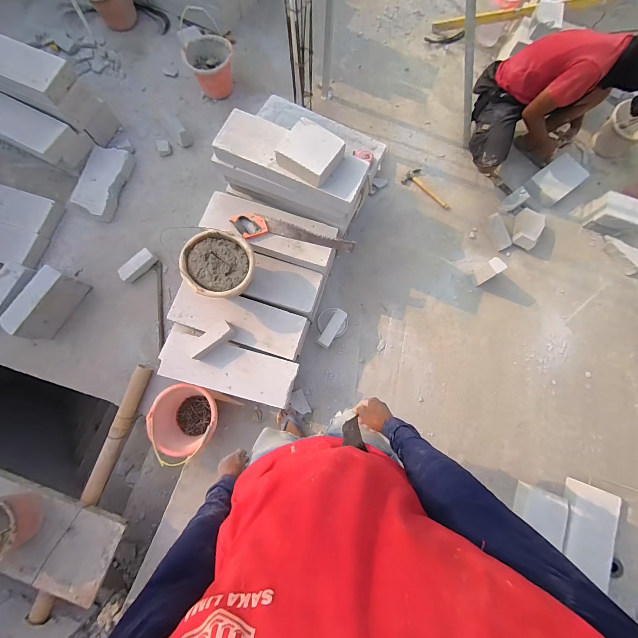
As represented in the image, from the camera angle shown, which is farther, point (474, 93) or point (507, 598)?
point (474, 93)

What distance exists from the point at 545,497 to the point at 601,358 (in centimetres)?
74.2

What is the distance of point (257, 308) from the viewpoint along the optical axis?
1.313m

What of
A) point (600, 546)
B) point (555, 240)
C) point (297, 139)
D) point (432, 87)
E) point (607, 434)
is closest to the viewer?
point (297, 139)

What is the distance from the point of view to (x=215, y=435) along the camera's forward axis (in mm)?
1375

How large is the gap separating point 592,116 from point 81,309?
2.989m

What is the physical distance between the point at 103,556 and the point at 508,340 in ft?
6.689

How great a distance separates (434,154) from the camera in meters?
1.705

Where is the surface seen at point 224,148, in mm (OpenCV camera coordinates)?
(-359, -647, 1115)

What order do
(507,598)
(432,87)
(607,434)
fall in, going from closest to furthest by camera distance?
1. (507,598)
2. (607,434)
3. (432,87)

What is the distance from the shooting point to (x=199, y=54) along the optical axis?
5.285ft

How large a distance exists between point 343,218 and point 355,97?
40.79 inches

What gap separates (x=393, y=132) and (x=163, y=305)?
1.615 meters

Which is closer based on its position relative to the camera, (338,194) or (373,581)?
(373,581)

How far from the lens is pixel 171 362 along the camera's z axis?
1.238 meters

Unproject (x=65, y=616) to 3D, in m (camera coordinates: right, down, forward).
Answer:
(-1.074, 1.262, 1.249)

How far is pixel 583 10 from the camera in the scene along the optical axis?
1605 mm

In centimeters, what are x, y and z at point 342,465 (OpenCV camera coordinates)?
(3.3, 21.2, 42.6)

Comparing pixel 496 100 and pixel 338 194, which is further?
pixel 496 100

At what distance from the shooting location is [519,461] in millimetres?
1386

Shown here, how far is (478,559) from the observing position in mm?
257

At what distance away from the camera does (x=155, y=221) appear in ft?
5.129

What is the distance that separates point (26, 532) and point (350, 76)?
2.728 meters
